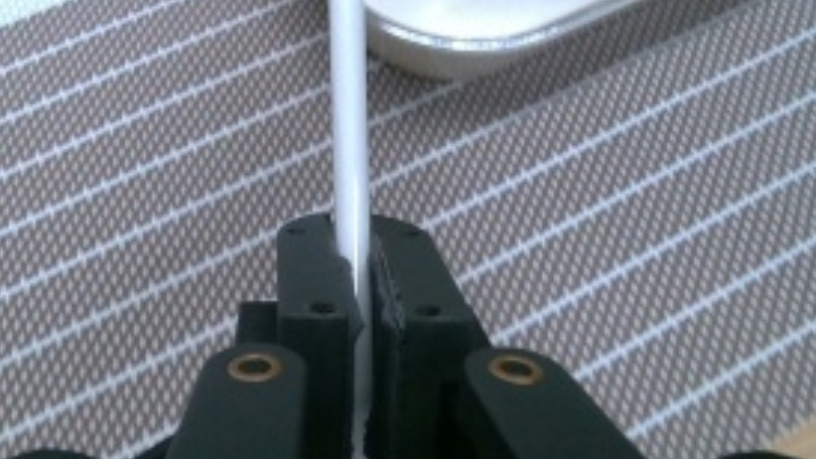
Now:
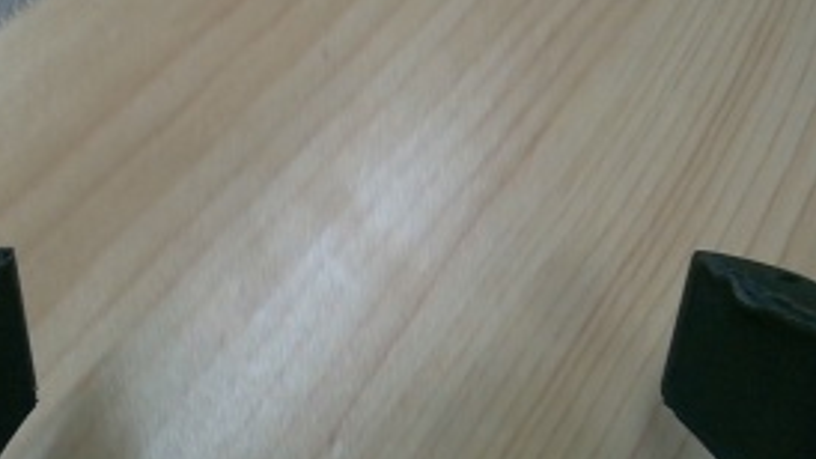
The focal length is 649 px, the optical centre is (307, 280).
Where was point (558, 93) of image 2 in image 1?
out of view
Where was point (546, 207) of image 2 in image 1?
out of view
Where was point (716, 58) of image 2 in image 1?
out of view
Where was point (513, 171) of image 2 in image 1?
out of view
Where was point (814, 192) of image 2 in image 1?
out of view
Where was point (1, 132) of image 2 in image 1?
out of view
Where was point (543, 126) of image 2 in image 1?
out of view
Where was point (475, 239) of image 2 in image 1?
out of view
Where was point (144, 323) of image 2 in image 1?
out of view
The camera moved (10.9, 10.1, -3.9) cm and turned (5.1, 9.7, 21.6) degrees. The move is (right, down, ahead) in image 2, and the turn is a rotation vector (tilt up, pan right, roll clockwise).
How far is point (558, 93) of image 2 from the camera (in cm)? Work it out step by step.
Same point in image 1: out of view, so can't triangulate
Estimated depth ≈ 13.7 cm
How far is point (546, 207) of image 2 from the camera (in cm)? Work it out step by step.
Same point in image 1: out of view, so can't triangulate
Estimated depth ≈ 12.6 cm
